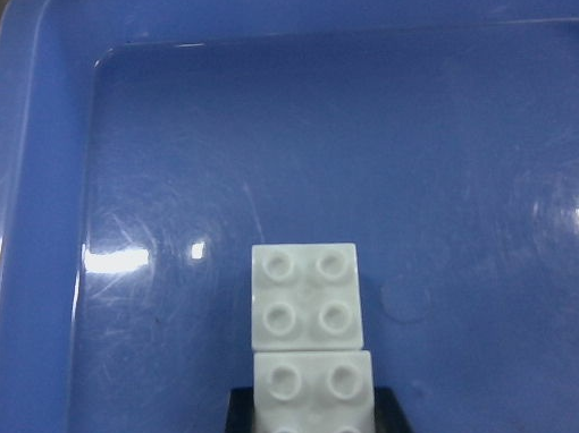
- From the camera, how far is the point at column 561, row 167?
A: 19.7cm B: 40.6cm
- A
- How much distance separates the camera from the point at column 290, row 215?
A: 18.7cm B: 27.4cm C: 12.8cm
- A
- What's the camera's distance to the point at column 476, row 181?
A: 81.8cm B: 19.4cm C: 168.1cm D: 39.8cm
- B
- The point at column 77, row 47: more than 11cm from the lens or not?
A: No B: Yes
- B
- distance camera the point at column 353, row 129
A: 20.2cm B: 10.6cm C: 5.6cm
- A
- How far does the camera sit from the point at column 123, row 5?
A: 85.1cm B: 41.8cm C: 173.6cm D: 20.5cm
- D
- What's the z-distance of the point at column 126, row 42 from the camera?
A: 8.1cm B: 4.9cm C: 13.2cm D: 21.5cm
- D
